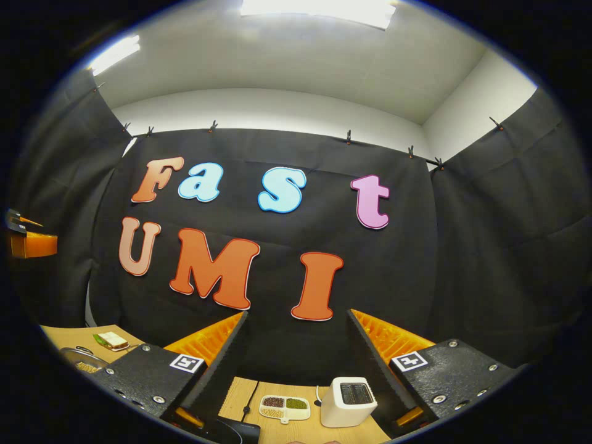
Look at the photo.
The real-world distance between the point at x=436, y=320 and the point at x=366, y=254 is approximately 41.7 centimetres.
Of the point at x=149, y=149 and the point at x=167, y=272, nearest the camera position is the point at x=167, y=272.
Looking through the camera, the point at x=137, y=197 is about 68.6 centimetres away.
